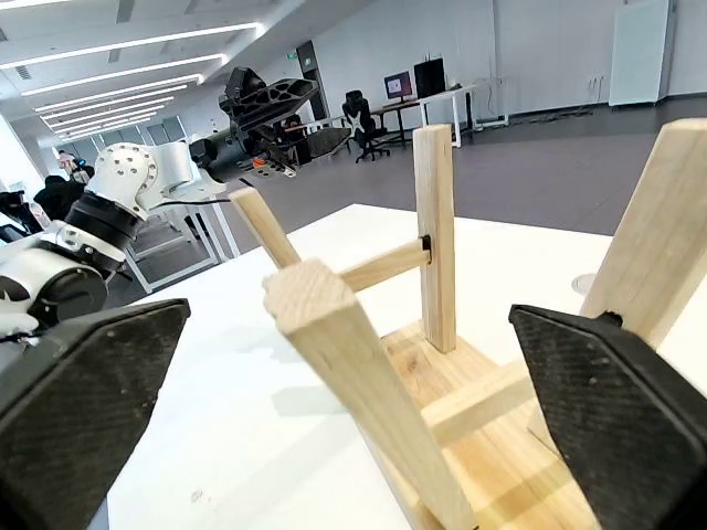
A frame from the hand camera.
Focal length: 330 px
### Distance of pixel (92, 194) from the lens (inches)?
I'd say 14.2 inches.

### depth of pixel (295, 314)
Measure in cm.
The camera is 7.9 centimeters from pixel (295, 314).

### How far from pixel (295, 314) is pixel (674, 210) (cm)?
The distance is about 12.1 centimeters.

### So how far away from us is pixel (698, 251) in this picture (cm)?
It's about 10.3 centimeters away.

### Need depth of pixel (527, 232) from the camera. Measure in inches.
About 20.4 inches from the camera.

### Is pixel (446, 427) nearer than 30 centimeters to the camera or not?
Yes.

